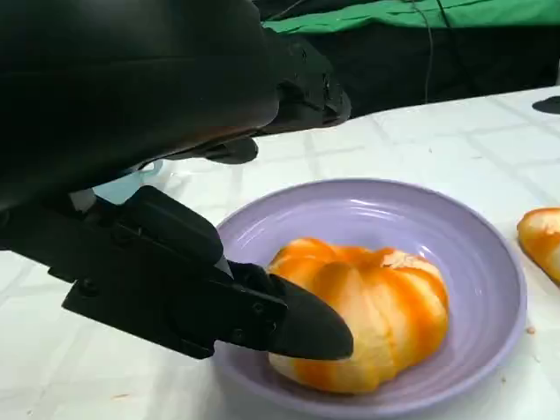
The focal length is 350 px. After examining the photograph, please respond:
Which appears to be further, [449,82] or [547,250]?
[449,82]

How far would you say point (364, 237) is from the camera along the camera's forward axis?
0.27 metres

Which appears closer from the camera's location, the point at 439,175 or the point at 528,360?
the point at 528,360

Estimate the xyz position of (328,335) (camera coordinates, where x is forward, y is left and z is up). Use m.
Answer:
(0.115, -0.016, -0.042)

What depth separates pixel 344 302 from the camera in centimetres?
15.7

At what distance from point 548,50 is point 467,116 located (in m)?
0.39

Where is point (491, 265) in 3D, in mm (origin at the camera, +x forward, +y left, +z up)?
(206, -127, -33)

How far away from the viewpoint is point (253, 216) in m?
0.30

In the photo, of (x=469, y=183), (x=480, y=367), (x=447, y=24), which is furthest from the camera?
(x=447, y=24)

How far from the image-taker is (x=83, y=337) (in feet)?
0.75

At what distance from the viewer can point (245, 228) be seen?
29.1 cm

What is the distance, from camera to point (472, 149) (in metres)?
0.36

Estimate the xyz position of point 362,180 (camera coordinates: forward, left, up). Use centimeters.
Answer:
(30.6, -7.2, 2.6)

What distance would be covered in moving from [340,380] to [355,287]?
4.1 centimetres

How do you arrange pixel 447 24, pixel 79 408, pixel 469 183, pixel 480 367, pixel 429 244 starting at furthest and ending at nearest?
pixel 447 24, pixel 469 183, pixel 429 244, pixel 79 408, pixel 480 367

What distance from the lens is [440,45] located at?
0.67m

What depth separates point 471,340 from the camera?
178mm

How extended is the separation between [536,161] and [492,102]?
0.583 feet

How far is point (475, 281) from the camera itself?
8.14 inches

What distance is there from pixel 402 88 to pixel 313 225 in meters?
0.55

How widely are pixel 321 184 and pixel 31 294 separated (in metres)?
0.26

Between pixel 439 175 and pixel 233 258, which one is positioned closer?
pixel 233 258

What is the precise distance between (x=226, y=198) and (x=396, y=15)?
0.57 meters
